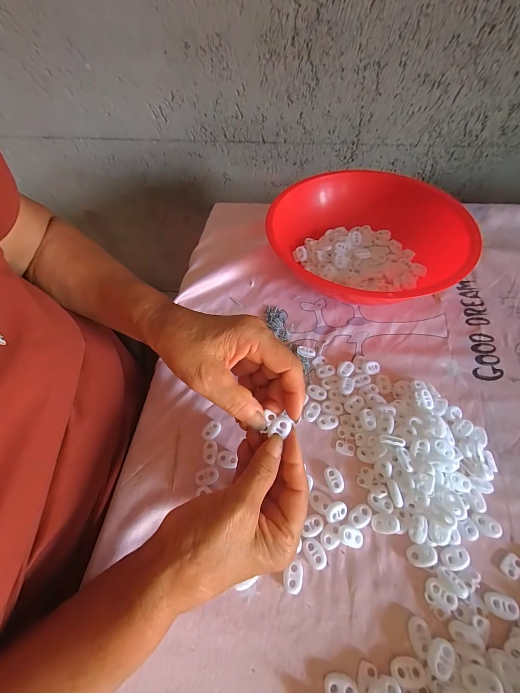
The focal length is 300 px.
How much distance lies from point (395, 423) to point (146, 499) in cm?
25.2

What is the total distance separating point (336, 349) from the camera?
36.6cm

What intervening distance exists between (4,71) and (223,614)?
3.009 feet

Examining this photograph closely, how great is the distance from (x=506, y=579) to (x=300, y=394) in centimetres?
22.3

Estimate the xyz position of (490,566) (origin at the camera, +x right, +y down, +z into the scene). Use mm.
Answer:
(186, 179, 253)

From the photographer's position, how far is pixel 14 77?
1.774 feet

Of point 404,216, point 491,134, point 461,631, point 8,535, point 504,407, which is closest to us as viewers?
point 8,535

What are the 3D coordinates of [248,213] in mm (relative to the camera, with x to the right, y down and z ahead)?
(-22, -231, 507)

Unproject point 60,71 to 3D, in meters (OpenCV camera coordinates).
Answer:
(-0.377, -0.521, 0.533)

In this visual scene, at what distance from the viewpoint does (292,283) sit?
41.9 centimetres

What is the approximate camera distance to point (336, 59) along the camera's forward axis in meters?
0.495

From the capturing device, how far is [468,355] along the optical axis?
1.175ft

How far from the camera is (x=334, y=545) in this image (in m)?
0.257

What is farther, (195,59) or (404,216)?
(195,59)

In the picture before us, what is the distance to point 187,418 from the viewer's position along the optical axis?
1.045 ft

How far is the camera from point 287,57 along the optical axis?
0.499m

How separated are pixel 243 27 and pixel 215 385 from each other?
23.63 inches

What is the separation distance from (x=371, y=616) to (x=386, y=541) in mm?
53

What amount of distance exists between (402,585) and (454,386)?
0.657 ft

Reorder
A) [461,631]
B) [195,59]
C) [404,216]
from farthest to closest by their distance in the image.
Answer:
[195,59] → [404,216] → [461,631]

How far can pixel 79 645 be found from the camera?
181 mm

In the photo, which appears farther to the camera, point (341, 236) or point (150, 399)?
point (341, 236)

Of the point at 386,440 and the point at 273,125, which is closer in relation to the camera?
the point at 386,440
